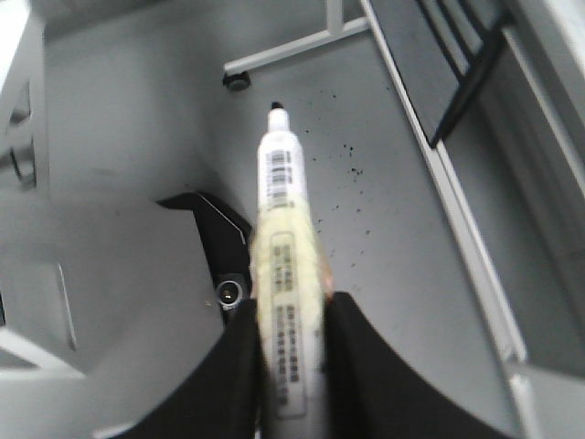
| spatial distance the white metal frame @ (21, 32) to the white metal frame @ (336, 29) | 79.4cm |
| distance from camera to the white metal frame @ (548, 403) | 51.4cm |
